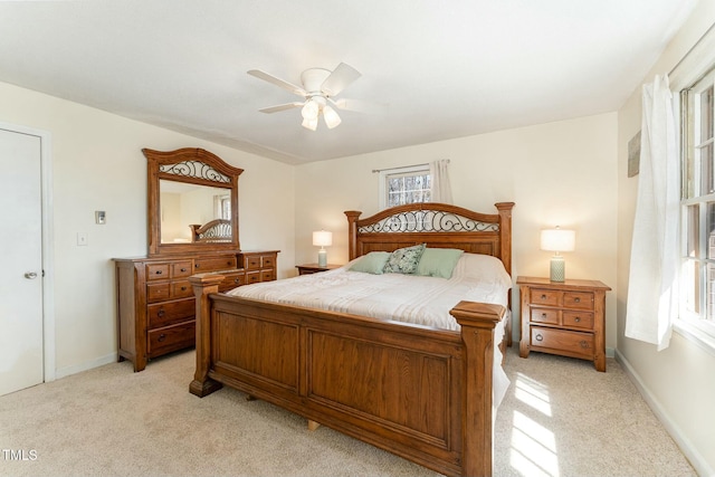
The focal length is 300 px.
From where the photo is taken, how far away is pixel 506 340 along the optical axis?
125 inches

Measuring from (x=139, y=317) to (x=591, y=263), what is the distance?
4563 millimetres

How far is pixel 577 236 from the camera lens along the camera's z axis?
3.26 metres

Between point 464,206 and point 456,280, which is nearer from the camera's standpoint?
point 456,280

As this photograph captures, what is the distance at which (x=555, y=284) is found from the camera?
9.69 feet

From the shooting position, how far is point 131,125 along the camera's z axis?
3.20 m

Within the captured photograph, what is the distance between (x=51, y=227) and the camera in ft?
8.79

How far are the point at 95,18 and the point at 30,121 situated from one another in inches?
62.1

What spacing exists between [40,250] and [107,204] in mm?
651

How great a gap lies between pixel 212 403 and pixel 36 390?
1.57m

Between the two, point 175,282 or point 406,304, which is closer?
point 406,304

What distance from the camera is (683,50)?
1798 millimetres

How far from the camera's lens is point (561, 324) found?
9.50 ft

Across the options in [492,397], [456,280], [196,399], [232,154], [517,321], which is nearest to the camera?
[492,397]

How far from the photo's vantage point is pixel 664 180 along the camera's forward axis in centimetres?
180

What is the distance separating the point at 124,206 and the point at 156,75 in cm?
153

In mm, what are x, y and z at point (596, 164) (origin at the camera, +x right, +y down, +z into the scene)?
(2487, -769, 3168)

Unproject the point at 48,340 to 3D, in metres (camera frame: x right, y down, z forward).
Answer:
(-2.70, 0.89, 2.66)

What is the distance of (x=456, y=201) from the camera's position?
152 inches

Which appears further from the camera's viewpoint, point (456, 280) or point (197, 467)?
point (456, 280)

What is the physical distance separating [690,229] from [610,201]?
1431 mm

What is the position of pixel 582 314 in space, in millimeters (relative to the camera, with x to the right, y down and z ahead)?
(2094, 707, 2826)

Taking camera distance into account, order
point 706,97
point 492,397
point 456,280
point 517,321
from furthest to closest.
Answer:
point 517,321 → point 456,280 → point 706,97 → point 492,397
